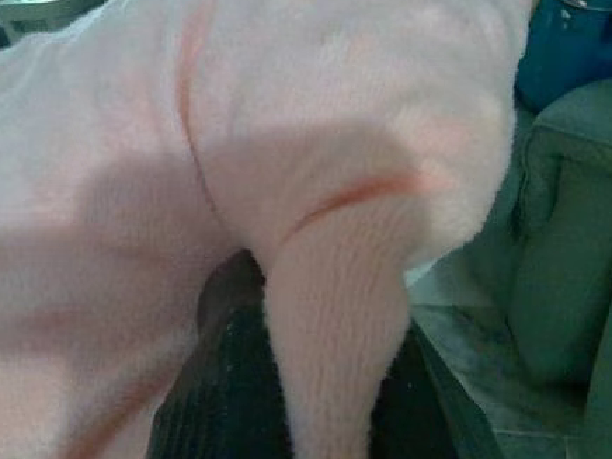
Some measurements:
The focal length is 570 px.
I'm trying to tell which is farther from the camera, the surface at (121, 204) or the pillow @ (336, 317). surface at (121, 204)
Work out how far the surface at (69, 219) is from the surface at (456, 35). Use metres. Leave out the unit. 0.075
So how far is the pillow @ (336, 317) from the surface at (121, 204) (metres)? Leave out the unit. 0.054
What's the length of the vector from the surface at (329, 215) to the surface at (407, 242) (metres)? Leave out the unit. 0.010
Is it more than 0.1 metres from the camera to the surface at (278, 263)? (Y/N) N
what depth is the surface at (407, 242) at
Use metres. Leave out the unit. 0.068
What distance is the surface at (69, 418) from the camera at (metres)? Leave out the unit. 0.086
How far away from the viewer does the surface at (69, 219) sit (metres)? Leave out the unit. 0.097
